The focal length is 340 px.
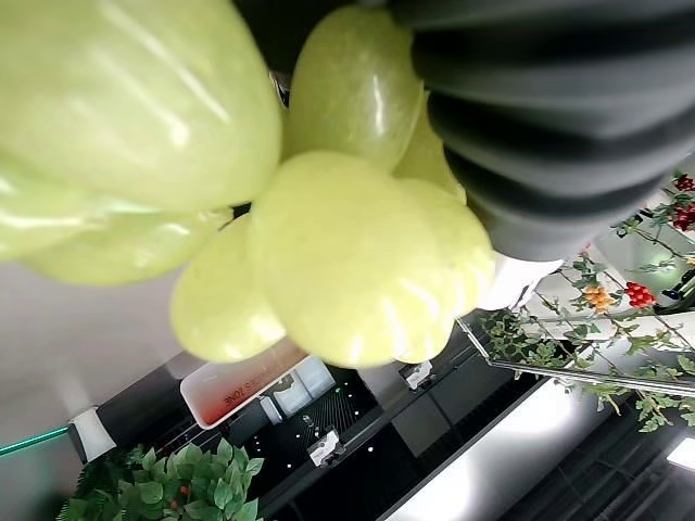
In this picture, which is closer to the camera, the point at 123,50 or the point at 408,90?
the point at 123,50

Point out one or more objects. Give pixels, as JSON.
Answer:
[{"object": "grapes", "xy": [348, 262]}]

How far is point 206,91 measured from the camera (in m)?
0.048

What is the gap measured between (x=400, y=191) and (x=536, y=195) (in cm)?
3.3

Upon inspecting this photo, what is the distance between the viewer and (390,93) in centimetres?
6.9

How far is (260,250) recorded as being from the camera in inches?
2.63

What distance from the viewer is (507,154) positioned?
0.226 feet

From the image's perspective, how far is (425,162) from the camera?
0.096m

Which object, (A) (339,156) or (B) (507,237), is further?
(B) (507,237)

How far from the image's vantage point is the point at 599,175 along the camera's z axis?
0.066m

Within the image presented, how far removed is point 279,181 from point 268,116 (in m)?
0.012

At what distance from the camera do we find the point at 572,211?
7.7cm

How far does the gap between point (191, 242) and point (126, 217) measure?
0.012 m

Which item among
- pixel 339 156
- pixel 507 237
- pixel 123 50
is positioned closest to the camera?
pixel 123 50

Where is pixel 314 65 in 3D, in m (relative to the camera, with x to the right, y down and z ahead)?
(-0.008, -0.043, 0.069)

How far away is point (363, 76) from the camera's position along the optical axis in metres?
0.067

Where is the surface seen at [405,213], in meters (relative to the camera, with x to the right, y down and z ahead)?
(0.009, -0.012, 0.060)

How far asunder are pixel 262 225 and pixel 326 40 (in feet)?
0.126
